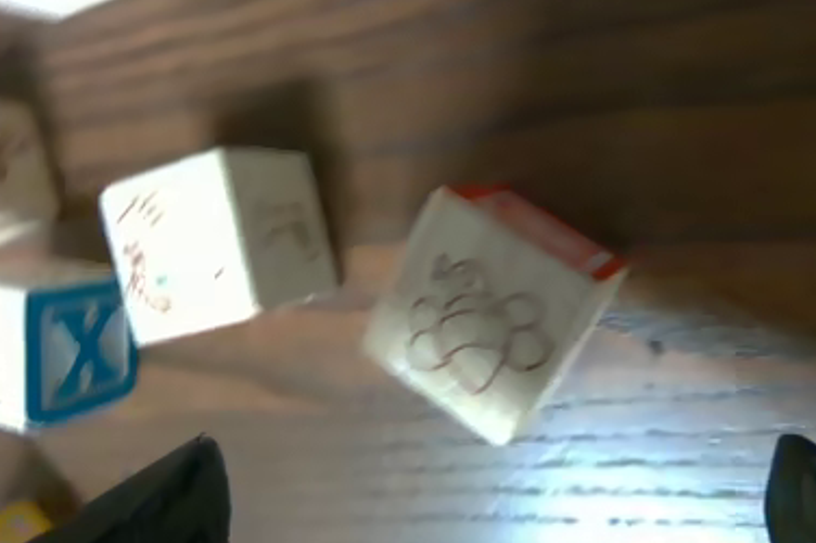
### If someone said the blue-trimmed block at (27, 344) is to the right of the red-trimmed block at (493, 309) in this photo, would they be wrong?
yes

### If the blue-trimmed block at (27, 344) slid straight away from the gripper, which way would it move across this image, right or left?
left

